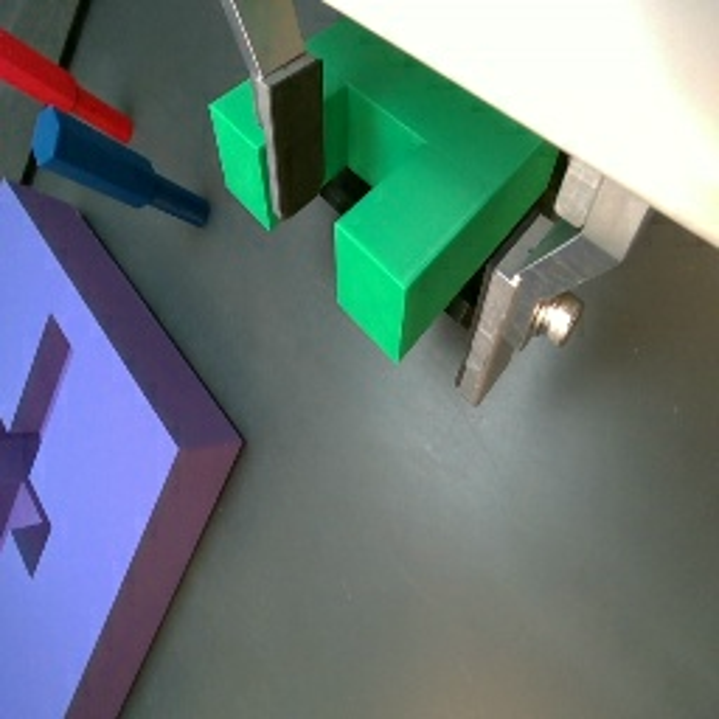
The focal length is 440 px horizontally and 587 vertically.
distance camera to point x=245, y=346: 10.8 inches.
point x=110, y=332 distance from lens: 10.2 inches.
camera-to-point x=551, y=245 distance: 3.9 inches.
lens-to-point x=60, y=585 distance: 10.4 inches.
